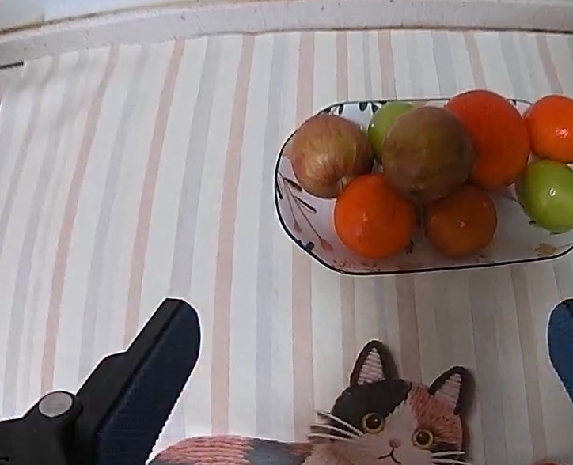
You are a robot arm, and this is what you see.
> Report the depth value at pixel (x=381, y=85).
Depth: 45.0 cm.
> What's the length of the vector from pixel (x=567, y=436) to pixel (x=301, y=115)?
Straight line: 36.6 cm.
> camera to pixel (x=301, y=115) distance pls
Depth: 44.6 cm.
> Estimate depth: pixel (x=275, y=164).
Depth: 39.9 cm.
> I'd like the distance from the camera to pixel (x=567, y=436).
About 31.0 cm.
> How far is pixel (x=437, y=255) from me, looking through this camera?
It's 36.2 cm away.
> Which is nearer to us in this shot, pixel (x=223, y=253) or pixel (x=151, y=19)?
Pixel (x=223, y=253) sits closer.
